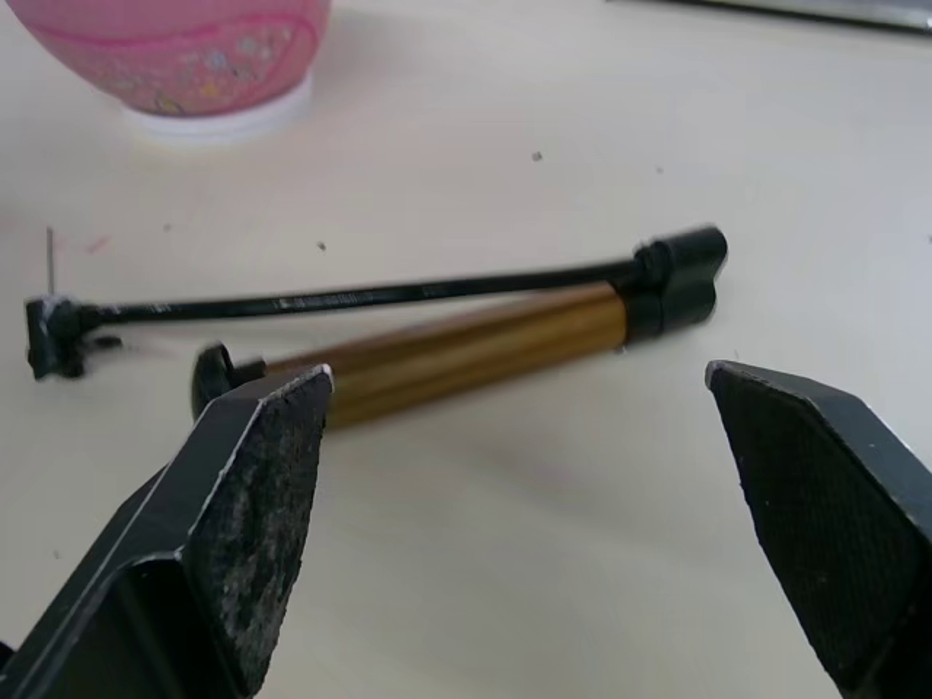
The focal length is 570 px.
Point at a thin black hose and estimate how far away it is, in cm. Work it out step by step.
Pixel: (626, 273)
Endpoints: (87, 320), (644, 271)
Size in pixels = √((644 - 87)² + (320 - 271)²) = 559 px
True size ≈ 19.1 cm
Distance from the camera = focal length × true size / size in pixels = 570 × 19.1 / 559 = 19.5 cm
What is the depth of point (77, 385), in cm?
19.5
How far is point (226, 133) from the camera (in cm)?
31.7
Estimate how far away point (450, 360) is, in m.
0.171
